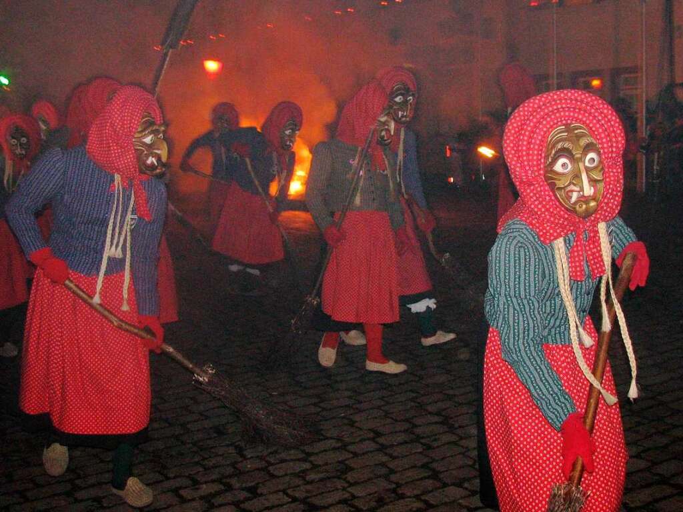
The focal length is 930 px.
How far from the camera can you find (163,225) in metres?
4.28

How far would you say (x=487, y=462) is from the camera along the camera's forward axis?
3.29 metres

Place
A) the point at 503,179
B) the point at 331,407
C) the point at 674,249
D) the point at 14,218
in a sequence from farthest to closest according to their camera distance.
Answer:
1. the point at 674,249
2. the point at 503,179
3. the point at 331,407
4. the point at 14,218

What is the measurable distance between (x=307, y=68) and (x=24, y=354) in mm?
18961

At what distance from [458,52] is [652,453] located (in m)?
20.1

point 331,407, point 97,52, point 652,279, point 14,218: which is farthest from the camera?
point 97,52

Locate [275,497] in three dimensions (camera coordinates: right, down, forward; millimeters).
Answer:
(-301, 1107, 4258)

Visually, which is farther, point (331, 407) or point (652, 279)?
point (652, 279)

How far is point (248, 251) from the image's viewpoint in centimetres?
930

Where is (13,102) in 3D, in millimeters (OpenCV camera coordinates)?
(-6731, -3150, 19047)

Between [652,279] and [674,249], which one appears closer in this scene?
[652,279]

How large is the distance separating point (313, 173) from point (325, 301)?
0.88 metres

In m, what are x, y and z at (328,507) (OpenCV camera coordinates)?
(-0.06, 1.12, 4.14)

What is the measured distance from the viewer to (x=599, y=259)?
2799mm

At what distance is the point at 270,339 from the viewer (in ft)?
24.3

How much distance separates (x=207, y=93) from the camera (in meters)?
22.0

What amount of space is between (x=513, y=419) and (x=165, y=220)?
2217 millimetres

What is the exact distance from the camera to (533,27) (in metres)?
22.6

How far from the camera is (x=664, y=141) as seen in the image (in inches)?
675

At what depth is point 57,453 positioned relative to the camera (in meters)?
4.53

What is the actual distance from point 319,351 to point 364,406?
3.34ft

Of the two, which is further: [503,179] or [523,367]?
[503,179]

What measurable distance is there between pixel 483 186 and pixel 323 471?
16.1 m
